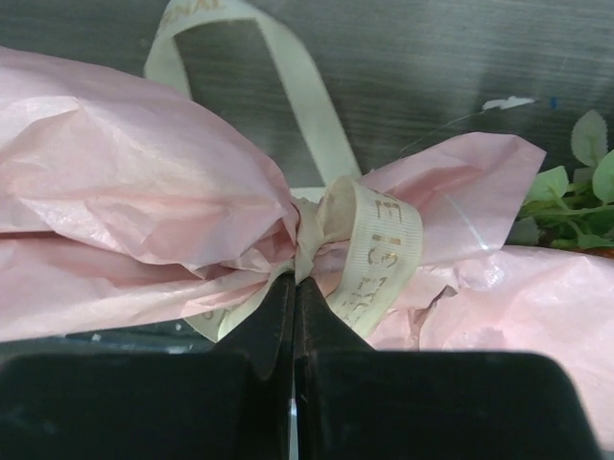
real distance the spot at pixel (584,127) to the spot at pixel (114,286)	272 millimetres.
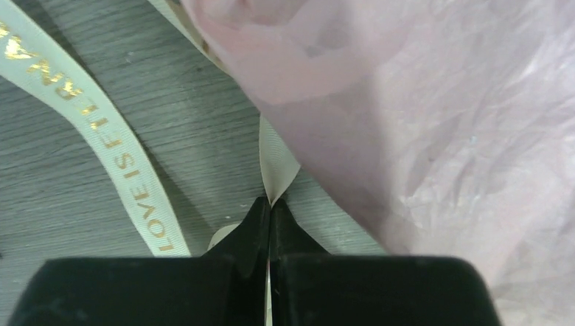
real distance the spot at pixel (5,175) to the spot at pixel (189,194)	94 millimetres.
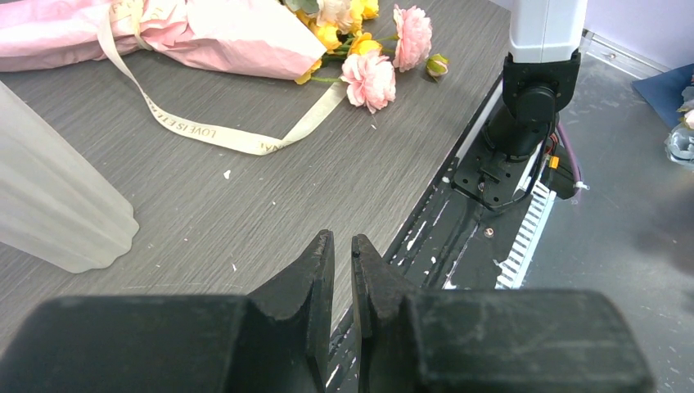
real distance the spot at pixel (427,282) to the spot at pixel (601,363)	343 millimetres.
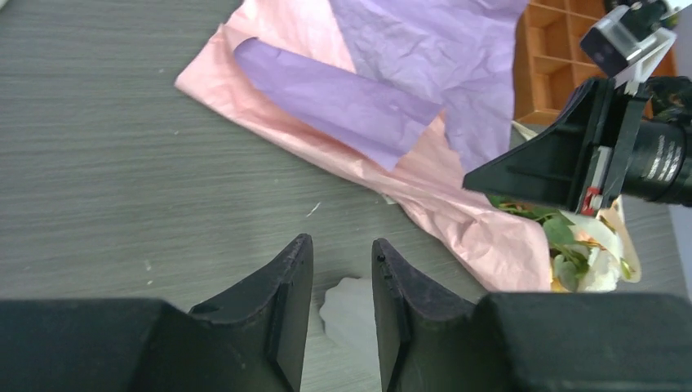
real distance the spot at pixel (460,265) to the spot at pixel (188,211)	353 millimetres.
